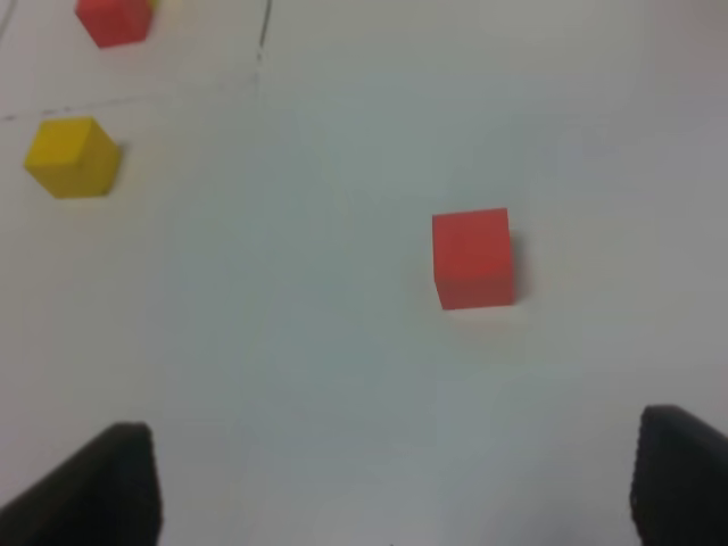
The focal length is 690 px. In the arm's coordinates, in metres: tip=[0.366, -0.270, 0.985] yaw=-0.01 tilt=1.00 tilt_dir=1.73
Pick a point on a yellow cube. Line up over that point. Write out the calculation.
Yellow cube: at (74, 159)
Where the gripper would land: below the image
Gap right in the image ≈ -0.224 m
Gap up in the image ≈ 0.261 m
Image right, in the arm's axes = (cos(yaw), sin(yaw)) = (cos(-0.01), sin(-0.01)) = (1.000, -0.010)
Image up, in the arm's axes = (-sin(yaw), cos(yaw)) = (0.010, 1.000)
Move = gap right × image right + gap up × image up = -0.224 × (1.000, -0.010) + 0.261 × (0.010, 1.000) = (-0.221, 0.263) m
Goal = tip + move = (0.366, -0.270) + (-0.221, 0.263) = (0.145, -0.007) m
Length of the move = √((-0.221)² + 0.263²) = 0.344 m
Lined up before the move (within 0.02 m)? 0.344 ≥ 0.02, so no
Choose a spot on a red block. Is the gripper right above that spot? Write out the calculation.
Red block: at (471, 241)
Where the gripper would land: below the image
Gap right in the image ≈ 0.015 m
Gap up in the image ≈ 0.167 m
Image right, in the arm's axes = (cos(yaw), sin(yaw)) = (cos(-0.01), sin(-0.01)) = (1.000, -0.010)
Image up, in the arm's axes = (-sin(yaw), cos(yaw)) = (0.010, 1.000)
Move = gap right × image right + gap up × image up = 0.015 × (1.000, -0.010) + 0.167 × (0.010, 1.000) = (0.017, 0.167) m
Goal = tip + move = (0.366, -0.270) + (0.017, 0.167) = (0.383, -0.103) m
Length of the move = √(0.017² + 0.167²) = 0.168 m
Lined up (within 0.02 m)? 0.168 ≥ 0.02, so no
